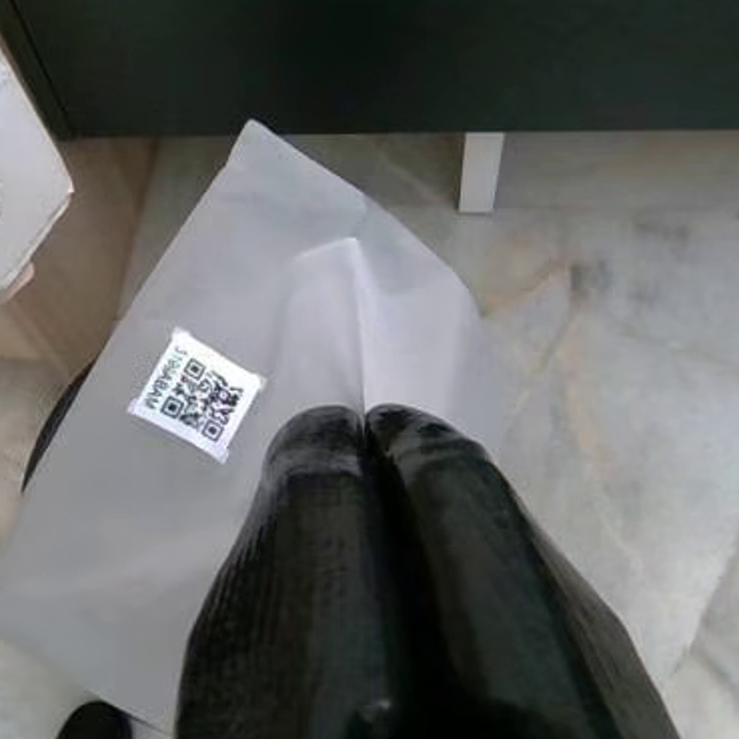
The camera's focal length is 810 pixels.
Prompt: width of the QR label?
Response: My estimate is 1.6 centimetres.

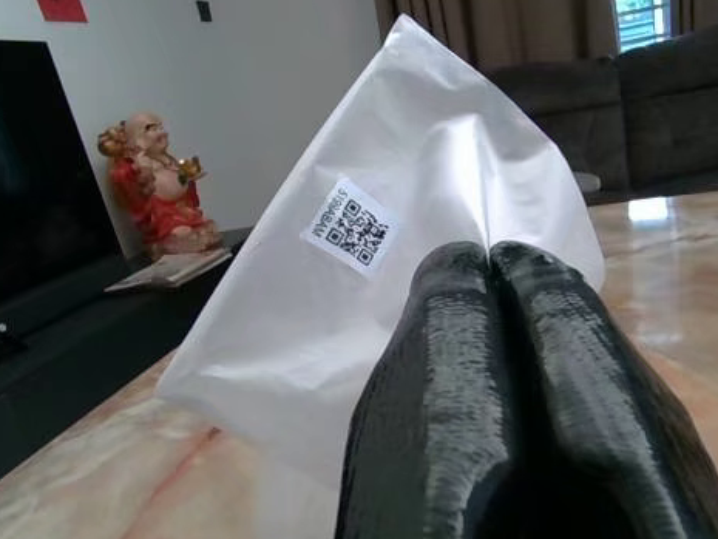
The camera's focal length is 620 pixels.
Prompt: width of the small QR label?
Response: My estimate is 1.5 centimetres.

